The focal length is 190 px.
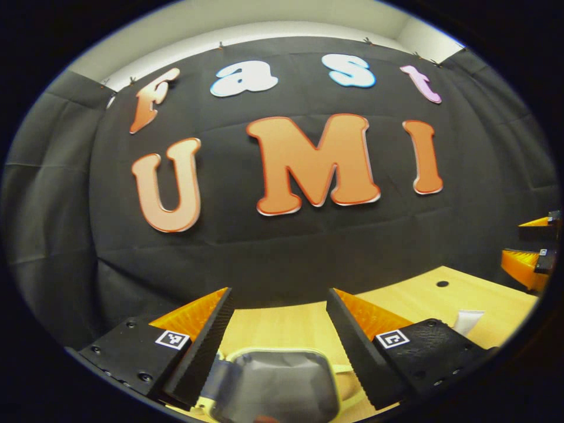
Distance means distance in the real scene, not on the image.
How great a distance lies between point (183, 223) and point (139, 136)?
479 mm

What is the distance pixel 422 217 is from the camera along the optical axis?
580 millimetres

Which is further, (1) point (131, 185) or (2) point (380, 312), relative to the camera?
(1) point (131, 185)

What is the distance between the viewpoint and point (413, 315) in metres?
0.389

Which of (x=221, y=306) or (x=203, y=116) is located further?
(x=203, y=116)

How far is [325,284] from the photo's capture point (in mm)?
622

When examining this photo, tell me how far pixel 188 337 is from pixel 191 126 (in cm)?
69.5

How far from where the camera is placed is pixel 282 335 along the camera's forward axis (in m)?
0.459

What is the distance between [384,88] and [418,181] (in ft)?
1.432

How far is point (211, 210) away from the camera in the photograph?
0.572 m

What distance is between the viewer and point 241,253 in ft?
1.961

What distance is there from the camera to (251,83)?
0.527 m

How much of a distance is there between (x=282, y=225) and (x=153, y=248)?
523 mm

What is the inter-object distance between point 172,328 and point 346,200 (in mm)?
575

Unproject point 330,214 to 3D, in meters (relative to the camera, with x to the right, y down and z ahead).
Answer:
(0.153, 0.009, 0.578)

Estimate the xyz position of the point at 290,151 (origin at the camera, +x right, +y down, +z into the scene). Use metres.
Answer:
(0.026, -0.205, 0.542)

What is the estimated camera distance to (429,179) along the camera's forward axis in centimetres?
55.5

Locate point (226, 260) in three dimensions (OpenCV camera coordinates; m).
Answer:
(-0.190, 0.191, 0.604)

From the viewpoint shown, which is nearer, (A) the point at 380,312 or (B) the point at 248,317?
(A) the point at 380,312

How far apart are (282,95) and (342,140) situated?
0.886ft

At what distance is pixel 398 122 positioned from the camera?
0.521 meters
